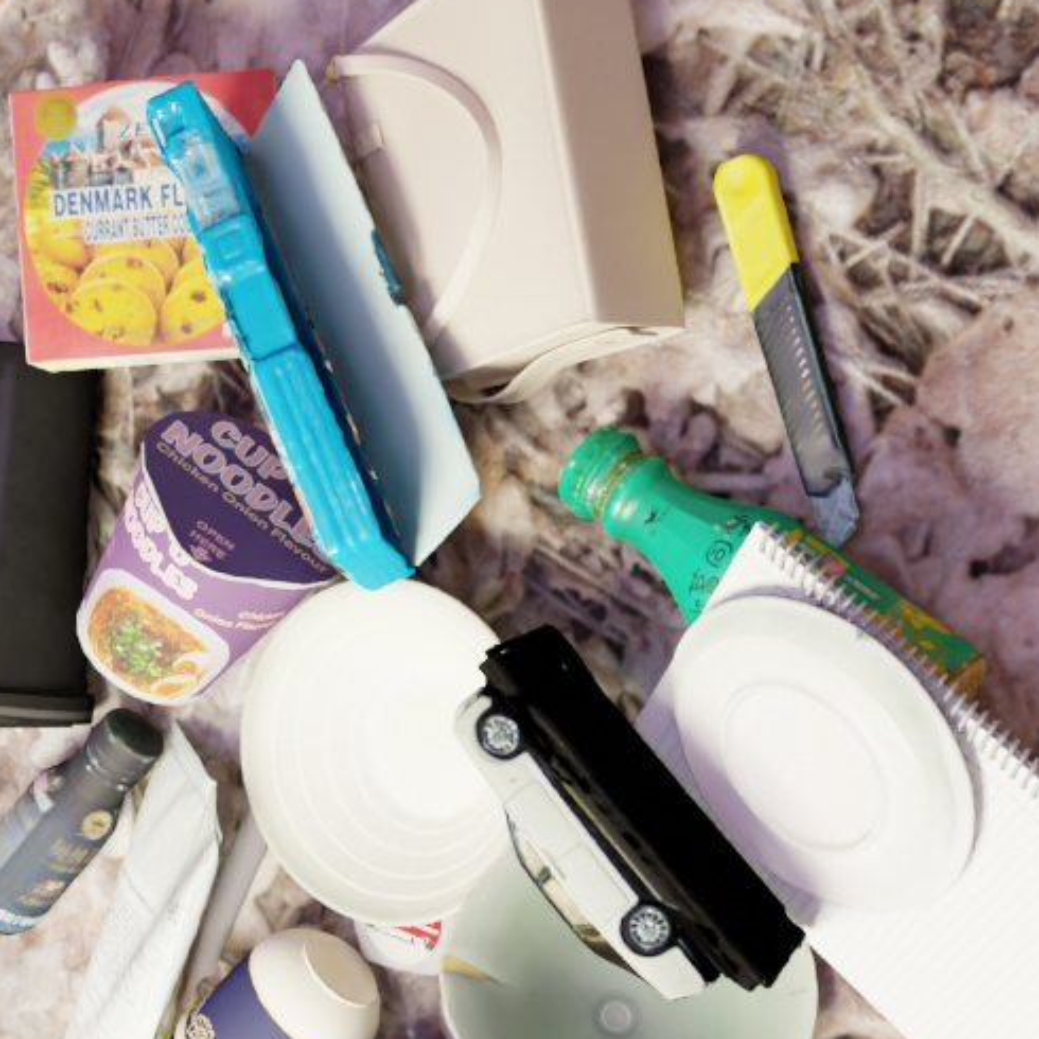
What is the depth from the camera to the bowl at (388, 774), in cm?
99.6
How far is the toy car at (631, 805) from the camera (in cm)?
88.5
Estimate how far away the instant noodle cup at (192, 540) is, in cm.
102.5
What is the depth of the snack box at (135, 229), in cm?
102.7
